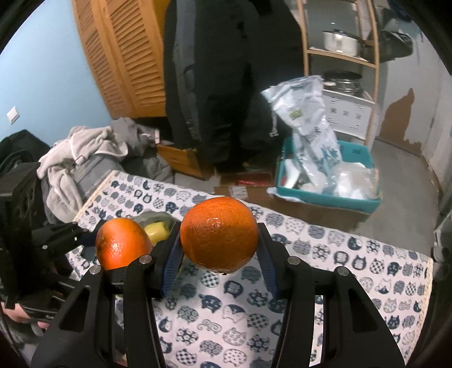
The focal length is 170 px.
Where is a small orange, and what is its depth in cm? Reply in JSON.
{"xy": [219, 230], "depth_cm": 8.8}
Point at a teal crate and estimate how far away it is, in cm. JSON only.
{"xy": [353, 152], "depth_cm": 52.1}
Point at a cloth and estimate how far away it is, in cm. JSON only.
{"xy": [233, 311], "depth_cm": 26.7}
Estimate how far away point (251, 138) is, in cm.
62.9
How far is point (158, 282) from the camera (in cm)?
6.4
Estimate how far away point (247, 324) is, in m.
0.25
